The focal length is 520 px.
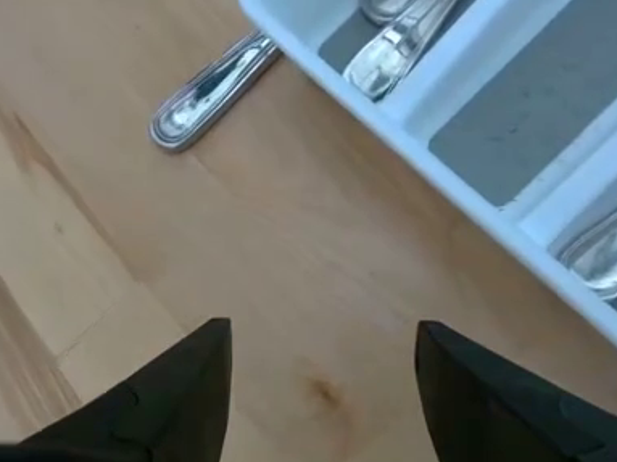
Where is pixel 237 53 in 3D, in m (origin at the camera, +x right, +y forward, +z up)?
(-0.028, 0.207, 0.070)

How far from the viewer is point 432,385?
0.317 ft

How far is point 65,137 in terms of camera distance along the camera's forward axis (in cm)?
21.6

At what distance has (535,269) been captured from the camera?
13.1cm

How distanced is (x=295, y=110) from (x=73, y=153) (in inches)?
3.76

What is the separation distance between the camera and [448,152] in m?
0.182

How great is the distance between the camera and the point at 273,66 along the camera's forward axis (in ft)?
0.679

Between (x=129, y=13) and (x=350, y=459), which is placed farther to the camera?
(x=129, y=13)

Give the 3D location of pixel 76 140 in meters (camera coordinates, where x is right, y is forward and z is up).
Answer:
(-0.098, 0.215, 0.038)

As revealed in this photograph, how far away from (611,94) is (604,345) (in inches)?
3.24

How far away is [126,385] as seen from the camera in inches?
2.79

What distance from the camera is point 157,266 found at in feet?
0.643

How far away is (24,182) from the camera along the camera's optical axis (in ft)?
0.704

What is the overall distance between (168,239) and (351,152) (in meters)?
0.077

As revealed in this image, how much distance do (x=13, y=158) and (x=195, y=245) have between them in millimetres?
96

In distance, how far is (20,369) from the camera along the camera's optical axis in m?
0.195

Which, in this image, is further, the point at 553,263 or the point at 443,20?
the point at 443,20

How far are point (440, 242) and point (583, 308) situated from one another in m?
0.059

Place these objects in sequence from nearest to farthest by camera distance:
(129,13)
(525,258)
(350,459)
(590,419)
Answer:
(590,419) → (525,258) → (350,459) → (129,13)

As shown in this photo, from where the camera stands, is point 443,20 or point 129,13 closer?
point 443,20

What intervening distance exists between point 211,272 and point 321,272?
0.134 feet

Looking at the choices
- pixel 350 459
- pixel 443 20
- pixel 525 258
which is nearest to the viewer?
pixel 525 258

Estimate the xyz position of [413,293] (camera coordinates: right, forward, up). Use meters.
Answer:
(0.035, 0.178, -0.021)
